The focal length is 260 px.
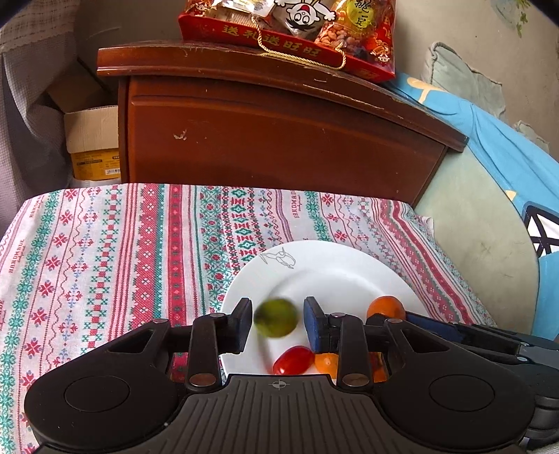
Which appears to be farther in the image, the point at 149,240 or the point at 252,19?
the point at 252,19

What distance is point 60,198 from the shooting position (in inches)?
8.30

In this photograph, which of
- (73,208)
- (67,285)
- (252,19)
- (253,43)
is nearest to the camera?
(67,285)

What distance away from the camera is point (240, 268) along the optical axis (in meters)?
0.23

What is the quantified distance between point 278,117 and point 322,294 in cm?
18.9

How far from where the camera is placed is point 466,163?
12.76 inches

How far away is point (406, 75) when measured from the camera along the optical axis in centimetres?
44.5

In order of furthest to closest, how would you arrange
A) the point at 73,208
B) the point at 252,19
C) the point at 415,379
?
the point at 252,19, the point at 73,208, the point at 415,379

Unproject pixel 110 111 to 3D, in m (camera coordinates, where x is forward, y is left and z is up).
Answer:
(0.303, 0.263, 0.200)

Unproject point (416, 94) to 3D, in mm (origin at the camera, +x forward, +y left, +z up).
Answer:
(406, -271, 293)

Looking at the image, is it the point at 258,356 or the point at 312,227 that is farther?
the point at 312,227

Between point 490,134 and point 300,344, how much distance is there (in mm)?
391

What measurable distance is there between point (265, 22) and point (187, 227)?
1.193 feet

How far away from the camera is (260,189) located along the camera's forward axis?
301mm

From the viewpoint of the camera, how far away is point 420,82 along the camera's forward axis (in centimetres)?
40.7

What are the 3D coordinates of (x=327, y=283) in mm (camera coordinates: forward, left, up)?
(245, -44, -41)

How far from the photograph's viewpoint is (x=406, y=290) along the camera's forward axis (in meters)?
0.25

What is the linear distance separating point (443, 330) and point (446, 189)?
0.30 meters

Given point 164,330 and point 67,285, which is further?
point 67,285

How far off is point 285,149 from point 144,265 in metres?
0.20

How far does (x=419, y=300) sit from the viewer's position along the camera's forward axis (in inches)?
10.60

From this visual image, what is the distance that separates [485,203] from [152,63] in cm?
44.7

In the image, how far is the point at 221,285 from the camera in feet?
0.71
